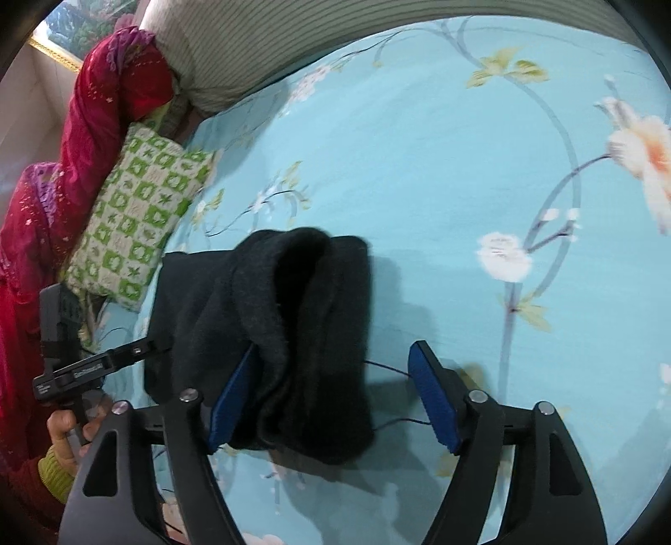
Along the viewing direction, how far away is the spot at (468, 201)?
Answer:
14.2cm
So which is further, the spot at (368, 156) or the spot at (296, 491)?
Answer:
the spot at (368, 156)
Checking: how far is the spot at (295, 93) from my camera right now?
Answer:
28.2cm
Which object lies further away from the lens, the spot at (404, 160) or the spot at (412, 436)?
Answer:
the spot at (404, 160)
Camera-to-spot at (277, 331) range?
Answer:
10.5cm
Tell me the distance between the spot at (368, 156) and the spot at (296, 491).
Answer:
26.8cm
